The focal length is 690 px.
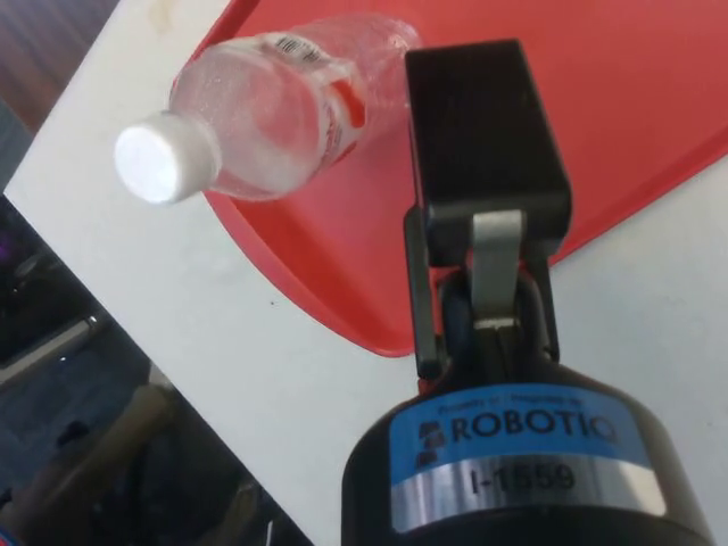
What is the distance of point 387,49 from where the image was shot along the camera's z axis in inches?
14.32

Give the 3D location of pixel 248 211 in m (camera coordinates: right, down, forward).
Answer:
(-0.085, -0.054, 0.502)

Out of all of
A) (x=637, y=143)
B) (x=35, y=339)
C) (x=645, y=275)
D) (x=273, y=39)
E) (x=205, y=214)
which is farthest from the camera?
(x=35, y=339)

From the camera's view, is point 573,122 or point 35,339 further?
point 35,339

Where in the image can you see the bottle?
(267, 108)

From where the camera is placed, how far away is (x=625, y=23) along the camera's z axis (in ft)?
1.220

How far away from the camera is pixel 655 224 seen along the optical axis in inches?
16.23

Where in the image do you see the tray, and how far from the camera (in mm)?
(650, 101), 383 mm

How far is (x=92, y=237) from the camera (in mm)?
616

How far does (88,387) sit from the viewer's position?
2122 mm

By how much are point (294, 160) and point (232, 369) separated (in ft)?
1.218

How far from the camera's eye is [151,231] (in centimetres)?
58.3

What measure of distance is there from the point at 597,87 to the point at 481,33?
0.241 feet

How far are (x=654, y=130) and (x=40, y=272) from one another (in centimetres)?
134.4

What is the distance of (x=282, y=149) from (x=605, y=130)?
0.218m

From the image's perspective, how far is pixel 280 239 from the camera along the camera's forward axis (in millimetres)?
506

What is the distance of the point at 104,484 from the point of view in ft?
5.528

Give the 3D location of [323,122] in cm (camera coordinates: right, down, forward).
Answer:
(-1.7, -6.7, 28.6)

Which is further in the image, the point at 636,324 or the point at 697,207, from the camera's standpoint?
the point at 636,324
